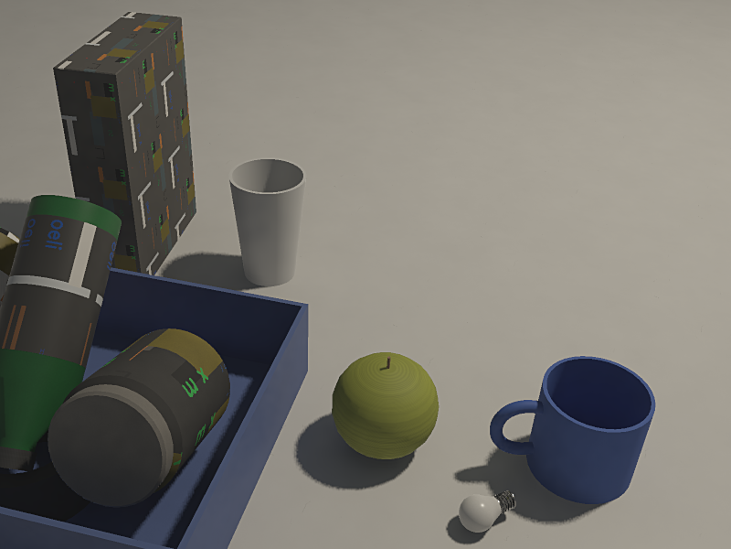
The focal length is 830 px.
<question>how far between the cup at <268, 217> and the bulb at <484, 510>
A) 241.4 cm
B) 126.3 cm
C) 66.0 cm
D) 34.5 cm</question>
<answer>D</answer>
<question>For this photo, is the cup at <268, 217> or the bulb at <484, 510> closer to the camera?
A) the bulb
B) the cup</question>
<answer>A</answer>
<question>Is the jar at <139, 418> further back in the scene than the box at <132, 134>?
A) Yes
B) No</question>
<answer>B</answer>
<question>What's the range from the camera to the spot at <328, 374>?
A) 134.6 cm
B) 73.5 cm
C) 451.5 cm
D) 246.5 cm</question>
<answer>B</answer>
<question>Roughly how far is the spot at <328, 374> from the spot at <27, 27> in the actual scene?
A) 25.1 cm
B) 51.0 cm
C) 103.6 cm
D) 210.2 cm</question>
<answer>C</answer>
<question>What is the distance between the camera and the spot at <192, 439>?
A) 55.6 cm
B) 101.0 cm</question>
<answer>A</answer>
